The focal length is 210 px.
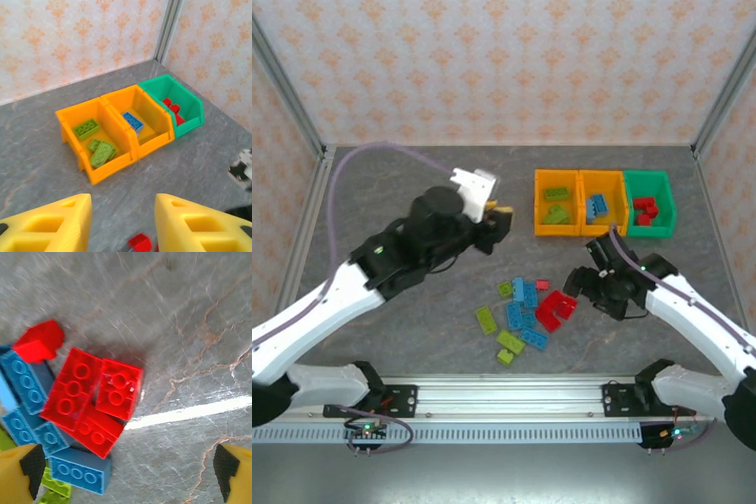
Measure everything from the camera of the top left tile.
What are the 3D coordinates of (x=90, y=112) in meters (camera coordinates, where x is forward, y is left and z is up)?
(0.524, 0.092, 0.035)

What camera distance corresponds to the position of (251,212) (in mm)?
244

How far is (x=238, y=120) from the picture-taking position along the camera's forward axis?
0.713m

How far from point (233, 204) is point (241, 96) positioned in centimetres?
36.4

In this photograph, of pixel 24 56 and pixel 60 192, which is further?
pixel 24 56

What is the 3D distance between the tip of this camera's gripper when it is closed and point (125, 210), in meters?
0.358

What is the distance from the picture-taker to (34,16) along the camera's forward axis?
49.1 cm

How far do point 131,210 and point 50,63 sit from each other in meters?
0.463

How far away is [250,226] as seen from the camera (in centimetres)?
6.4

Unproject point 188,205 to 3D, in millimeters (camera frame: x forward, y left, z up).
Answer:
(78, -23, -30)

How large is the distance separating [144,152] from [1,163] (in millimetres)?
323

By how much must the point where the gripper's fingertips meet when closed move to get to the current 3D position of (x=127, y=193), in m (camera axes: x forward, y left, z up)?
(0.355, -0.004, -0.113)

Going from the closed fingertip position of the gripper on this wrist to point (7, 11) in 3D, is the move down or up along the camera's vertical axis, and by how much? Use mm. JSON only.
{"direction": "up", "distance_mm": 291}

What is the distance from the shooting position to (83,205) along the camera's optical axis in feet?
0.251

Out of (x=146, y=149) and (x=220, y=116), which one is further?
(x=220, y=116)

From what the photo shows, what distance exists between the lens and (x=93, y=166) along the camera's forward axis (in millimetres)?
468

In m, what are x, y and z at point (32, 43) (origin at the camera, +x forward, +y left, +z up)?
(0.531, 0.244, 0.215)

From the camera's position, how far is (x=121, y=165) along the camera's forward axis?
0.453m

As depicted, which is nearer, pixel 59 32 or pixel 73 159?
pixel 73 159

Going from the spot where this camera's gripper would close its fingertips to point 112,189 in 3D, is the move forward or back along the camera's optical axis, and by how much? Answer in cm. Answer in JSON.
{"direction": "forward", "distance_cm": 35.6}

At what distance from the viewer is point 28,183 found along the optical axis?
0.428 meters

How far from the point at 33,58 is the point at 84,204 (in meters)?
0.576

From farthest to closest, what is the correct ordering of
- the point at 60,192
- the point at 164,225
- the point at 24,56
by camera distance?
the point at 24,56 → the point at 60,192 → the point at 164,225

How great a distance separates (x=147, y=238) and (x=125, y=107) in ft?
1.157

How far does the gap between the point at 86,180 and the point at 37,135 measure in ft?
0.586

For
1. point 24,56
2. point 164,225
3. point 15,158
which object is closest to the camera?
point 164,225

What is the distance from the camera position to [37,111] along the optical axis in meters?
0.566
